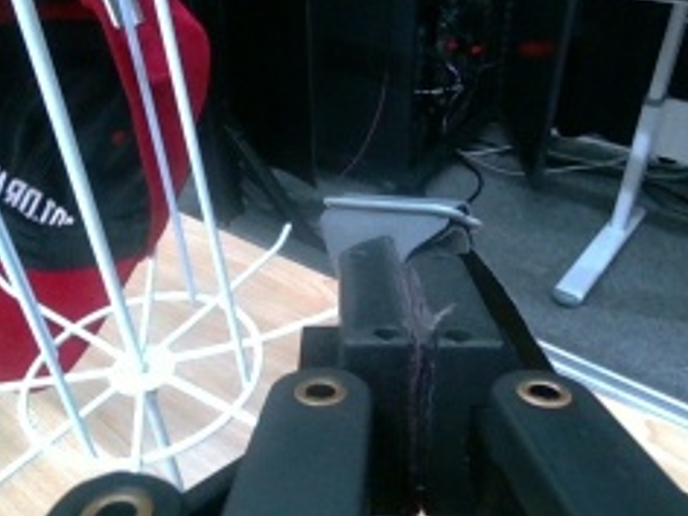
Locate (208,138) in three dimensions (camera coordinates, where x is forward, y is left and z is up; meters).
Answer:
(1.643, 0.353, 0.311)

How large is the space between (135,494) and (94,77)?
36.6 centimetres

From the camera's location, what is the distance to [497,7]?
1902 millimetres

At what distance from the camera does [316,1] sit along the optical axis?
166.1 centimetres

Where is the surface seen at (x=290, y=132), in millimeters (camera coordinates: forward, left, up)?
(1740, 149, 344)

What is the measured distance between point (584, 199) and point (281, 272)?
4.759 feet

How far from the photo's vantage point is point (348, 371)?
8.3 cm

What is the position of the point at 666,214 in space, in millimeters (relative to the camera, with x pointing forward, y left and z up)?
(1792, -904, 122)

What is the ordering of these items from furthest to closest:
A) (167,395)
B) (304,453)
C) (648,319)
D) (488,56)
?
(488,56) > (648,319) > (167,395) > (304,453)

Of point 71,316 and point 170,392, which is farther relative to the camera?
point 170,392

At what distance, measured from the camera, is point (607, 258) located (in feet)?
5.215

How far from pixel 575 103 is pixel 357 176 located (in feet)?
2.580

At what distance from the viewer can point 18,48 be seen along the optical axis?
1.164 feet

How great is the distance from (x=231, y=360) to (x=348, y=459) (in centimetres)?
50.1

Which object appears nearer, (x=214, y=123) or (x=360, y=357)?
(x=360, y=357)

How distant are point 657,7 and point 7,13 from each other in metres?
1.887

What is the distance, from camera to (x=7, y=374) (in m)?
0.383

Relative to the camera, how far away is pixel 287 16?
1.589 metres

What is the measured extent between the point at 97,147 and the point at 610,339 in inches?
50.44

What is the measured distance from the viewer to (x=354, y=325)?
8.7 centimetres

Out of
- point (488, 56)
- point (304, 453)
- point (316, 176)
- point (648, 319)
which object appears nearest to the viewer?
point (304, 453)

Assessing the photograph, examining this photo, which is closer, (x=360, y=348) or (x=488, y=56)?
(x=360, y=348)

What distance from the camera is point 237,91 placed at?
1.779 meters
